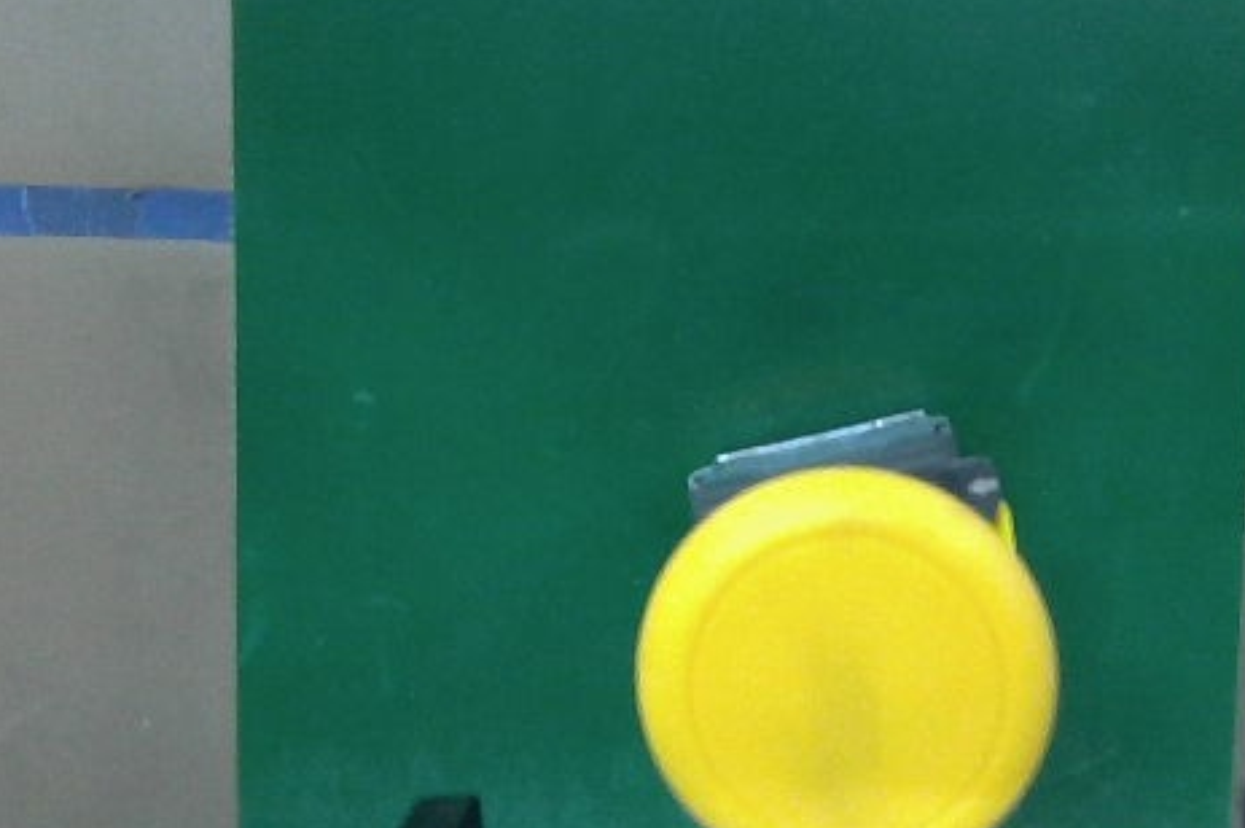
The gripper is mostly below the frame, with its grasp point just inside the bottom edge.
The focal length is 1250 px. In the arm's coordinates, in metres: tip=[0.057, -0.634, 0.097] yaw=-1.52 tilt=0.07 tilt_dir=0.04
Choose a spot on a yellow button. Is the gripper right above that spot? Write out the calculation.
Yellow button: at (851, 649)
Where the gripper would land: (855, 816)
Gap right in the image ≈ -0.001 m
Gap up in the image ≈ 0.026 m
Image right, in the arm's axes = (cos(yaw), sin(yaw)) = (cos(-1.52), sin(-1.52)) = (0.051, -0.999)
Image up, in the arm's axes = (-sin(yaw), cos(yaw)) = (0.999, 0.051)
Move = gap right × image right + gap up × image up = -0.001 × (0.051, -0.999) + 0.026 × (0.999, 0.051) = (0.026, 0.002) m
Goal = tip + move = (0.057, -0.634) + (0.026, 0.002) = (0.083, -0.632) m
Length of the move = √(0.026² + 0.002²) = 0.026 m
Lined up (within 0.02 m)? 0.026 ≥ 0.02, so no
